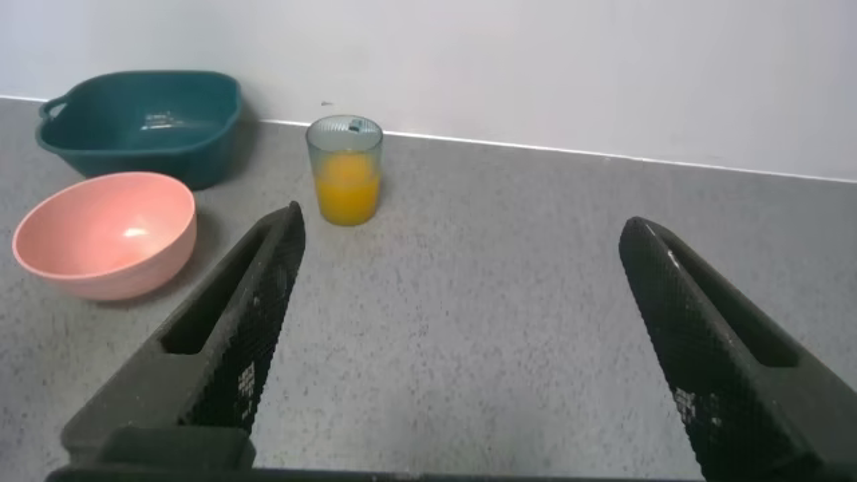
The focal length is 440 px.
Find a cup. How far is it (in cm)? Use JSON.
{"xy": [346, 169], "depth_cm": 46.7}
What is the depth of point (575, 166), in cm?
66.4
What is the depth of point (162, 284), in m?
0.45
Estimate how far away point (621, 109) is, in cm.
64.5
